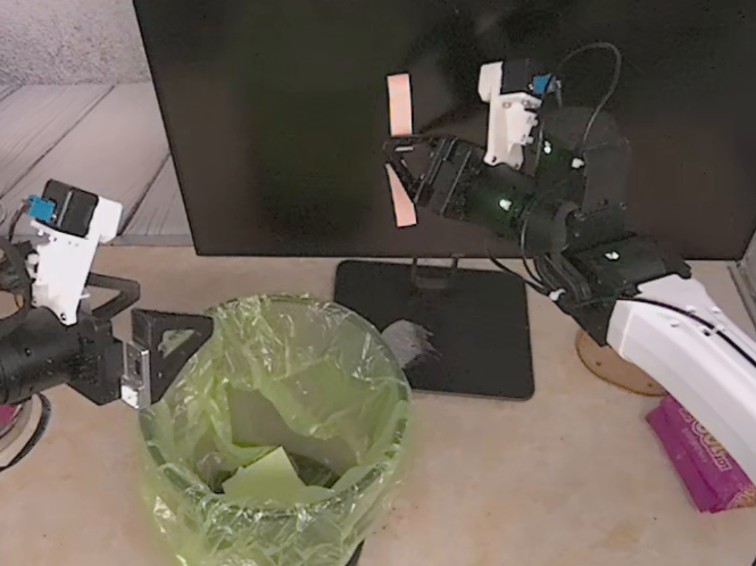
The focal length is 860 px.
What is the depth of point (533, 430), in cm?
103.7
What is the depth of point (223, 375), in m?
0.836
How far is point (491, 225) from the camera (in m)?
0.730
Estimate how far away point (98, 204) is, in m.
0.582
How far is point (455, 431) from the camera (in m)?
1.032
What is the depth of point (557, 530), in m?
0.947
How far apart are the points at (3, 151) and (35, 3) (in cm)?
23.0
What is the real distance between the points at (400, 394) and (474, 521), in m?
0.285
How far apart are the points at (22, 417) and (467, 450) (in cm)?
53.6
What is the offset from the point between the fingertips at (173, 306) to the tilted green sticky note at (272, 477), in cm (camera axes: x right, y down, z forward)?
7.3, 18.3, 23.5
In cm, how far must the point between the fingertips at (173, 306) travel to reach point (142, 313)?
9.6
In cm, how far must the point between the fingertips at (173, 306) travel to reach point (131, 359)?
9.7
